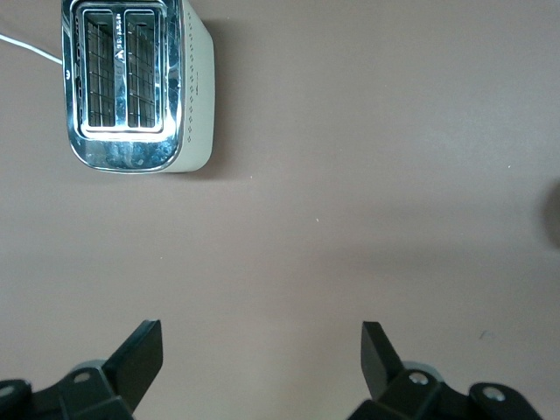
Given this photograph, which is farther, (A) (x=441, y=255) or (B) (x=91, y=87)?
(A) (x=441, y=255)

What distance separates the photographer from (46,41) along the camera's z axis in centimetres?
58.9

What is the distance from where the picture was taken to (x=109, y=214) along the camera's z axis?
2.040 feet

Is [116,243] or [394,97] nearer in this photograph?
[394,97]

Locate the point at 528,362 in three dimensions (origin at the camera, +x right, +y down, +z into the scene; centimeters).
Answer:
(45.3, 27.4, 61.9)

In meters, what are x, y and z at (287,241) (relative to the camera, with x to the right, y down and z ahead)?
(0.008, 0.049, 0.612)

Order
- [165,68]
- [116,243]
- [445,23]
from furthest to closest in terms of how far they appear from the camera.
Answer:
1. [116,243]
2. [445,23]
3. [165,68]

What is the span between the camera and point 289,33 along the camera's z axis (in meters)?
0.57

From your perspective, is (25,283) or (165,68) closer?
(165,68)

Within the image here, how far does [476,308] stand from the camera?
611mm

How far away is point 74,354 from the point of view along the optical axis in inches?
25.93

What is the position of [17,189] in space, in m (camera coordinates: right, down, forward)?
(-0.493, -0.045, 0.624)

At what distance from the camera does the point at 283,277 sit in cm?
62.0

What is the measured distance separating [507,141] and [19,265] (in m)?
0.92

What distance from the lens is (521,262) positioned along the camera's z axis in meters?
0.60

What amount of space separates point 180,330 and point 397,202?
466 mm

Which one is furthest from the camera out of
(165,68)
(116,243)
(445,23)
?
(116,243)

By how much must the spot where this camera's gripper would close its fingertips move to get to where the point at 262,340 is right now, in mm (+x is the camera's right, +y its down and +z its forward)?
(-29, 177, 473)

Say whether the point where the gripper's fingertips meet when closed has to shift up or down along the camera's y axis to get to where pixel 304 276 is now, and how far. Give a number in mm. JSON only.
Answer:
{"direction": "down", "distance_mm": 51}

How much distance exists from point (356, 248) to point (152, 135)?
0.38 metres

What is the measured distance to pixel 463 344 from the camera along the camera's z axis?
2.035 ft

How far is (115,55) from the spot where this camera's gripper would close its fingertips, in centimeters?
41.9

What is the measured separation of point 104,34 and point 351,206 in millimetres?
451

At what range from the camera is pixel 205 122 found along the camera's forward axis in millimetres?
522

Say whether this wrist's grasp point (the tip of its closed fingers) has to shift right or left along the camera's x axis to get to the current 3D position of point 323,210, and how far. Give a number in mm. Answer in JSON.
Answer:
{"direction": "right", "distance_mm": 82}

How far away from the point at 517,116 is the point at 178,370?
0.77m

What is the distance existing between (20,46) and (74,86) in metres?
0.28
